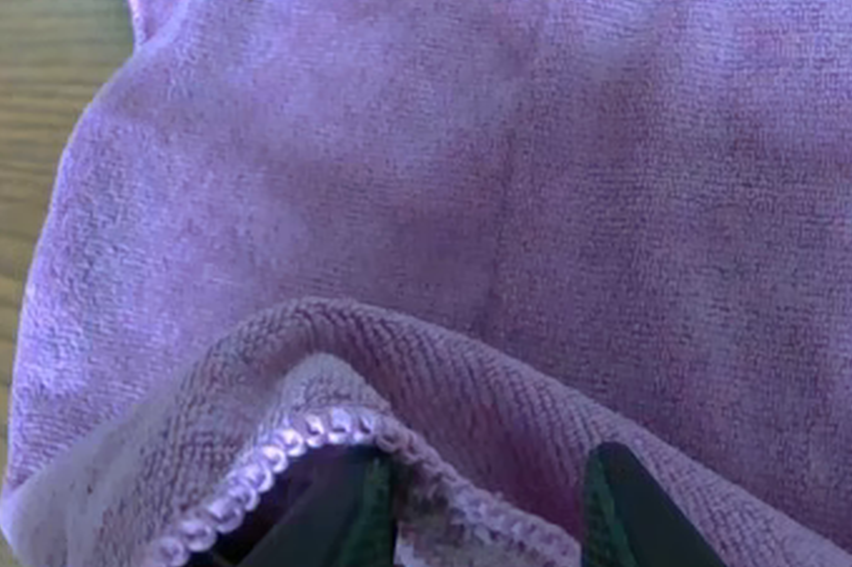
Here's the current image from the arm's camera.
- What's the lateral misalignment of the purple cloth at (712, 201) relative to the jaws? Measure in centimeters. Tell me briefly.
- Best guess: 5.5 cm to the right.
- Teleop check — nudging the hand 15 cm forward, would it still be short of the purple cloth? (Y/N)
- N
